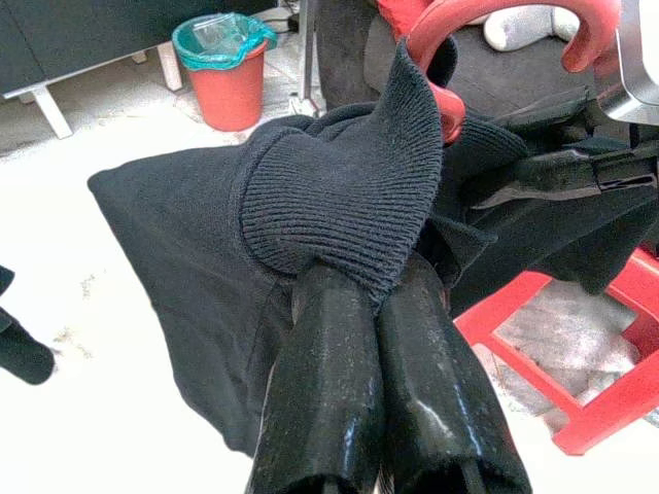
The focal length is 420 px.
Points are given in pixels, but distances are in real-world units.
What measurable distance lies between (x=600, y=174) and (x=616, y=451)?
89.0 centimetres

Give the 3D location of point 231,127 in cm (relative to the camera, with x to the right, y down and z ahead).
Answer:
(-32.0, -35.0, 125.3)

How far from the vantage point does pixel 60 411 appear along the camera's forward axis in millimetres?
760

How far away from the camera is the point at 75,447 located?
2.386 feet

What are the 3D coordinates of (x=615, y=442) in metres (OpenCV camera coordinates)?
(0.546, 0.393, 0.820)

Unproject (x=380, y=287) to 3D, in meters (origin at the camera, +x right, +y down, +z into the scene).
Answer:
(0.007, 0.008, 0.073)

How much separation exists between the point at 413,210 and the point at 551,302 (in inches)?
41.98

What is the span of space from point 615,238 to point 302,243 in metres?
0.218

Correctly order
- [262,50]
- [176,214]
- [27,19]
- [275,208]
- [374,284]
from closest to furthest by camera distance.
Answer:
[374,284], [275,208], [176,214], [27,19], [262,50]

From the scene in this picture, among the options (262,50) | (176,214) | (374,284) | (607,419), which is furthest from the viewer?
(262,50)

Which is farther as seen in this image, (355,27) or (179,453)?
(355,27)

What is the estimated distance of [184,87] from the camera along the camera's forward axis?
138.4cm

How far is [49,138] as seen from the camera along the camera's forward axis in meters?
1.193

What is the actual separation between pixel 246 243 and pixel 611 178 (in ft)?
0.484

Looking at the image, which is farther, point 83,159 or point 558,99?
point 83,159

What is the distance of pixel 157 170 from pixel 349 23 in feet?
3.347

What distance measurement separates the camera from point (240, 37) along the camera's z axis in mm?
1092

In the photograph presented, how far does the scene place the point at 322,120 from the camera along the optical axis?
14.9cm

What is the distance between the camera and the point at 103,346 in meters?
0.840

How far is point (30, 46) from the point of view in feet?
3.079

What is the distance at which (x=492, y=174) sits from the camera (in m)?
0.201

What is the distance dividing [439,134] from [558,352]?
1.005m

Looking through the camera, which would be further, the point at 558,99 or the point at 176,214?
the point at 558,99
